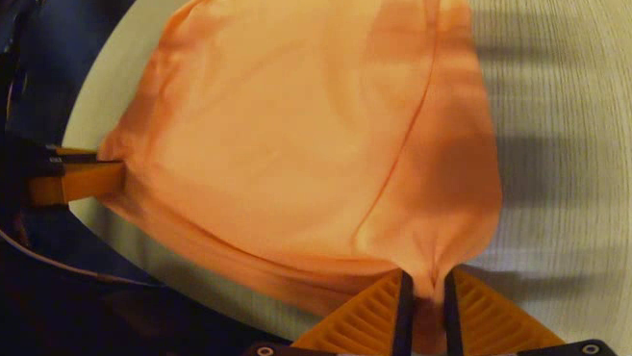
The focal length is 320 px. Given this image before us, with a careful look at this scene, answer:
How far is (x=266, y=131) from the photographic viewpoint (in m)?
0.19

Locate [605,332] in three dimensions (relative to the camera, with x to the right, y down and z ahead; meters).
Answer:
(0.127, 0.096, 0.083)

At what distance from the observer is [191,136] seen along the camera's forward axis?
21.6 cm

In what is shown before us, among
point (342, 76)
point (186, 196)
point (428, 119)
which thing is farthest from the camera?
point (186, 196)

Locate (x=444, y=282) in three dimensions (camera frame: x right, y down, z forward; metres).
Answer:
(0.054, 0.056, 0.125)

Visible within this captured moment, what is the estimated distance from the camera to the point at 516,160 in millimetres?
123

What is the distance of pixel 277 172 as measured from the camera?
17.7 centimetres

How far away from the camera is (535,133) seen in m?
0.12

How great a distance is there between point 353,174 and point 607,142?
0.439 ft

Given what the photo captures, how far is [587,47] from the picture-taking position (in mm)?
111

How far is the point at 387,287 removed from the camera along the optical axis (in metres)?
0.13

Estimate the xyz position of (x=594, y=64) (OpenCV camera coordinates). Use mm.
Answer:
(150, -71, 108)

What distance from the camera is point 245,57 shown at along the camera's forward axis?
0.21 metres

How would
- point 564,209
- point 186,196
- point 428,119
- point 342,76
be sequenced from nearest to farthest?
point 564,209 < point 428,119 < point 342,76 < point 186,196

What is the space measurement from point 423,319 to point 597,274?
88 millimetres

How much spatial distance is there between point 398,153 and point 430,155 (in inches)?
0.62

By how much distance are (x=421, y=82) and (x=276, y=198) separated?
0.352 ft

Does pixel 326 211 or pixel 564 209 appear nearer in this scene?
pixel 564 209

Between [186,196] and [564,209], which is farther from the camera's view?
[186,196]

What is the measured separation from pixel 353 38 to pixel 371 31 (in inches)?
0.49

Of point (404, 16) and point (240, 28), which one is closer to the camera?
point (404, 16)

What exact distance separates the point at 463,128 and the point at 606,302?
0.419 feet

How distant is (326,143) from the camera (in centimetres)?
16.6
